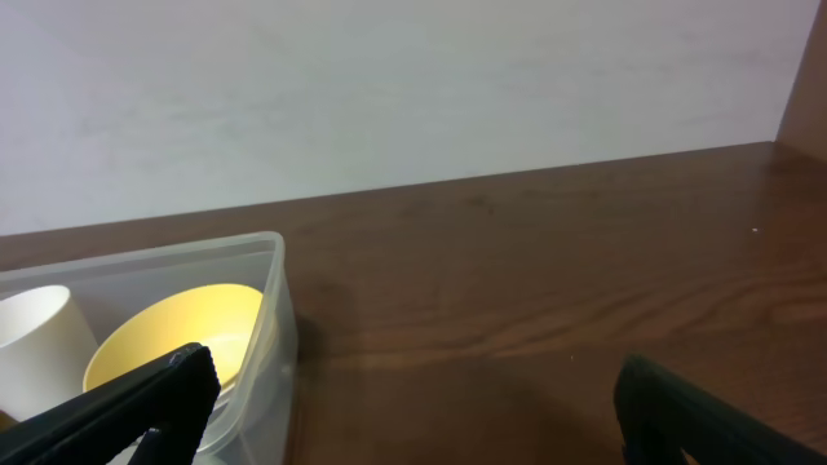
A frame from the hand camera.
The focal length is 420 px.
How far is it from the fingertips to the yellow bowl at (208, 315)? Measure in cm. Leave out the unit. 27.9
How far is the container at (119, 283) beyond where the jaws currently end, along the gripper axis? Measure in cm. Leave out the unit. 20.5
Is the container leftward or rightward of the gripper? left
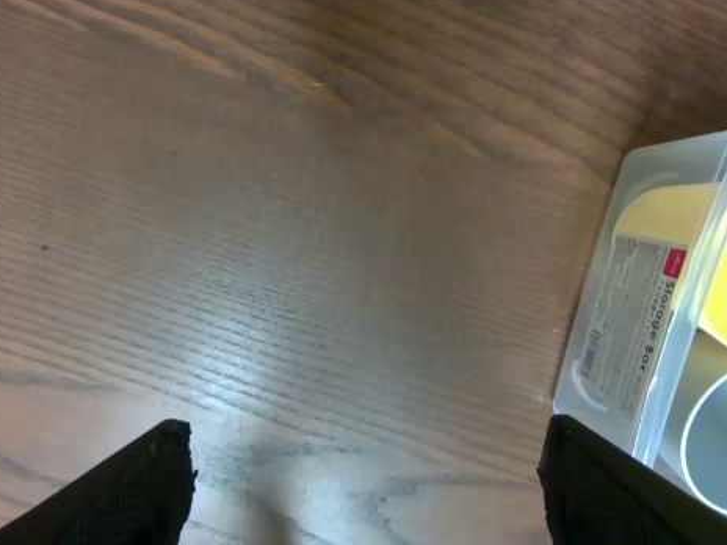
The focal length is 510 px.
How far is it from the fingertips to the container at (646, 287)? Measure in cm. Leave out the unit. 19.1
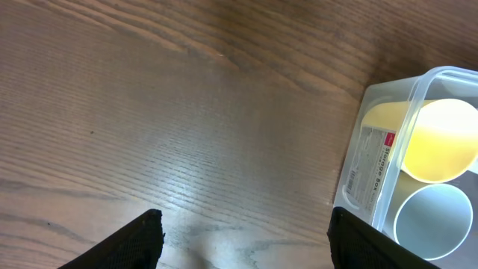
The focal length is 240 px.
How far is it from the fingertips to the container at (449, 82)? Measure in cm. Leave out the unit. 21.8
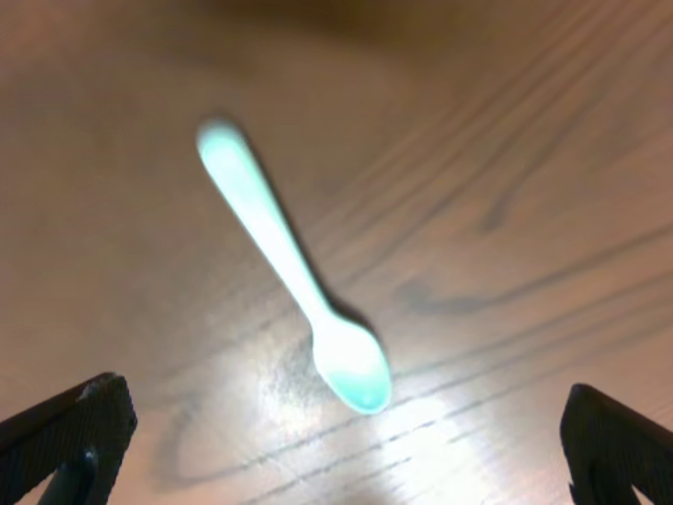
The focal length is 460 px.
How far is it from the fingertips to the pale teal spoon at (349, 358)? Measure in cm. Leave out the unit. 13.9
